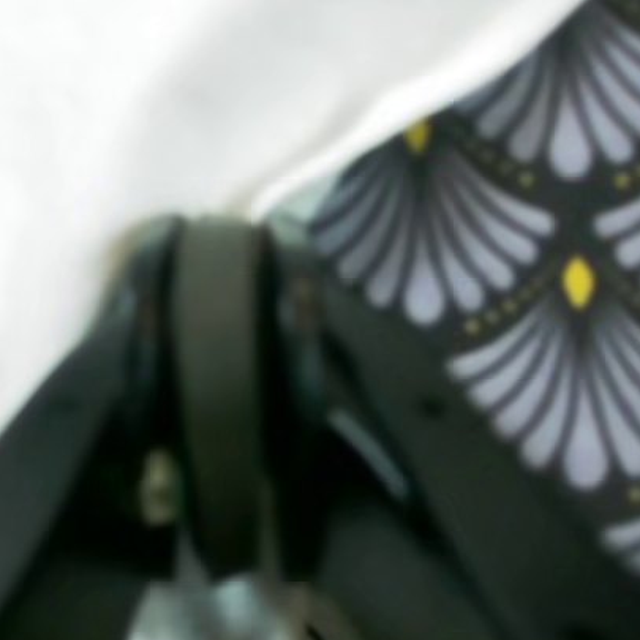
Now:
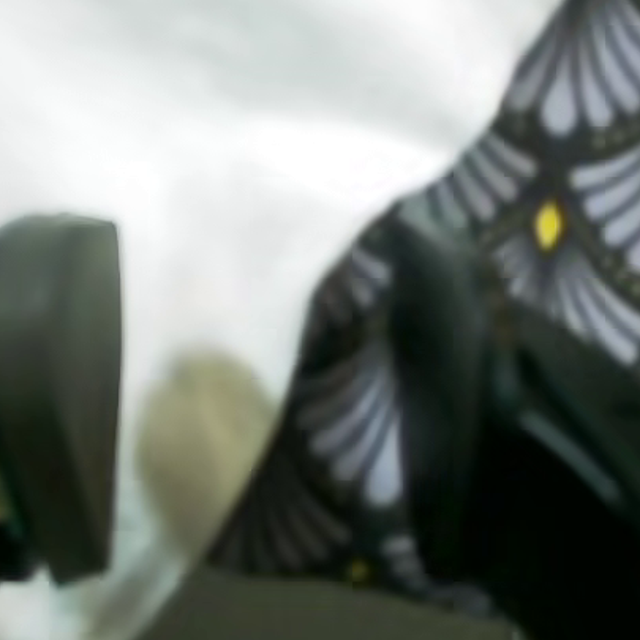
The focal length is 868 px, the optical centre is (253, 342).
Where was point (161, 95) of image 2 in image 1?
[272, 61]
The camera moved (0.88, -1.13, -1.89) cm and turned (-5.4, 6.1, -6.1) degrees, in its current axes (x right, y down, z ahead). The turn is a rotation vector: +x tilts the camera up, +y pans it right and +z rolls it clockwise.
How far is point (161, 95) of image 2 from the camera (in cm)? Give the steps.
In image 1: (272, 61)
Lens distortion: small
Without the rotation = (272, 61) rotated by (5.4, -6.1, 6.1) degrees = (214, -34)
Parallax in y = -34 - 95 = -129 px
Pixels from centre = -34 - 342 = -376 px
Depth = (focal length · move down - pixels from centre · move ahead) / parallax = (868 · (-1.13) - (-376) · (-1.89)) / (-129) = (-980.84 - 710.64) / (-129) = -1691.48 / (-129) = 13.1 cm
